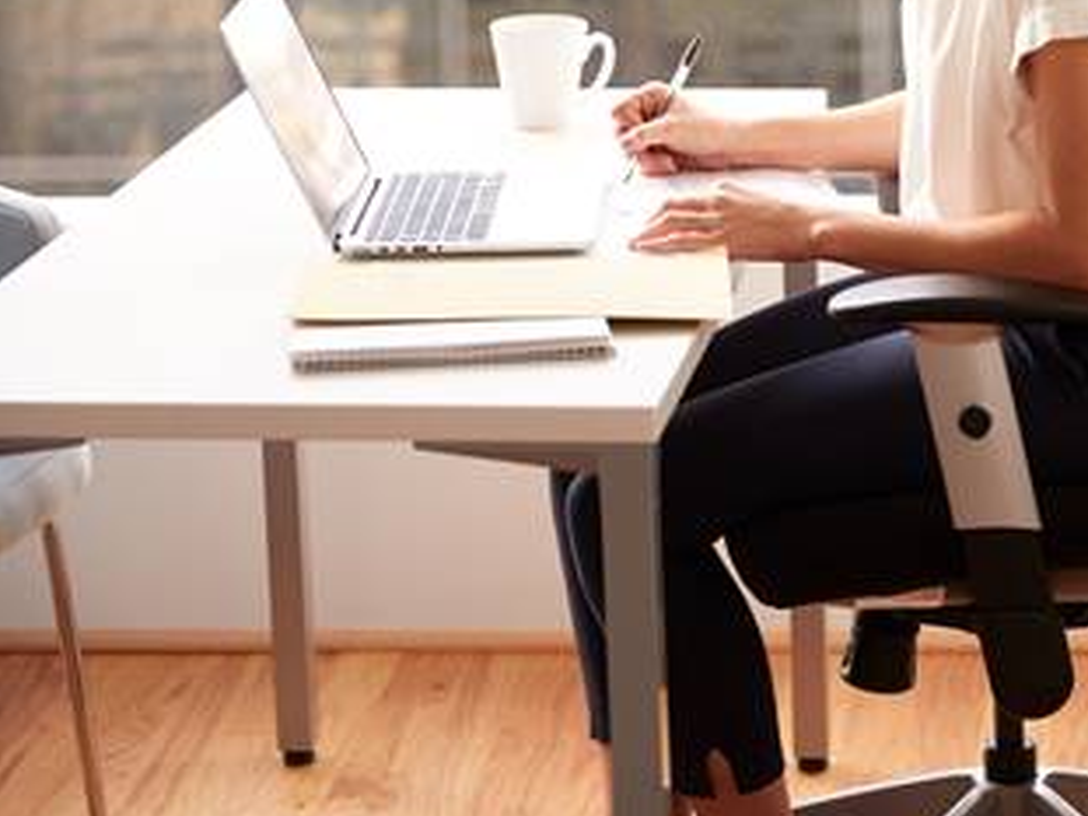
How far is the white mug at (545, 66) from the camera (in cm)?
312.9
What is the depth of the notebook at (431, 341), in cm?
238.9
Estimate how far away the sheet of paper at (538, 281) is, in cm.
252.5
